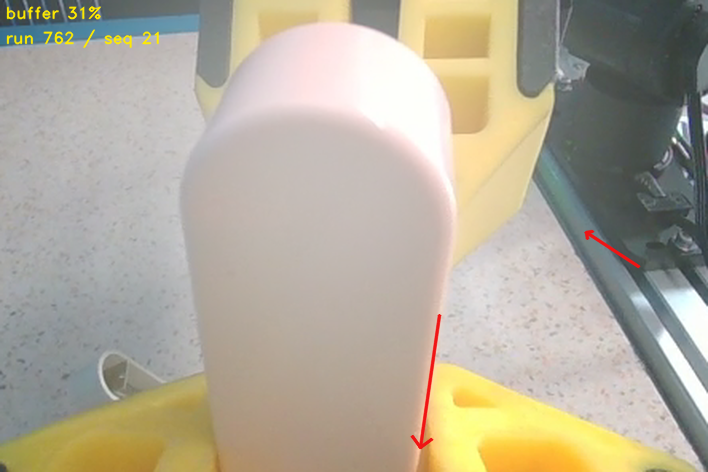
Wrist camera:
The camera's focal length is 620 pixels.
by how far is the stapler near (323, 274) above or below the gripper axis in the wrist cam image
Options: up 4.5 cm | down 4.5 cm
up 4.5 cm
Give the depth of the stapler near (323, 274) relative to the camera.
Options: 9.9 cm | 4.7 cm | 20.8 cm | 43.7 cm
4.7 cm
